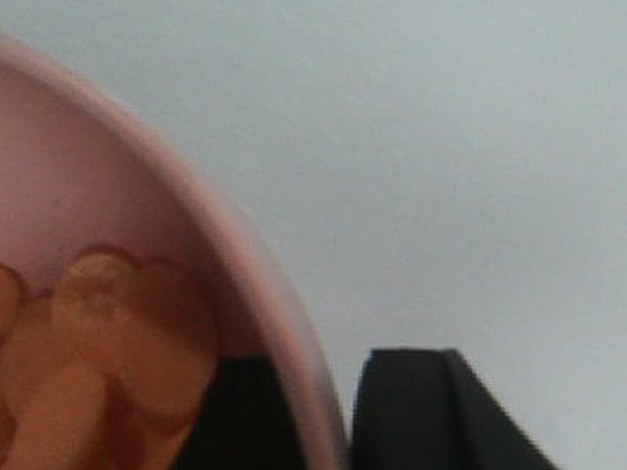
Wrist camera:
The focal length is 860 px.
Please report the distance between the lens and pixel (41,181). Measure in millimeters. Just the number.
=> 142
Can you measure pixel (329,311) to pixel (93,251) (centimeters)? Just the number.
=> 9.0
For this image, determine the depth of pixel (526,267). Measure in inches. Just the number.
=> 9.0
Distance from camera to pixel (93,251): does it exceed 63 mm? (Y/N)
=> Y
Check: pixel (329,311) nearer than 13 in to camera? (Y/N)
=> Y
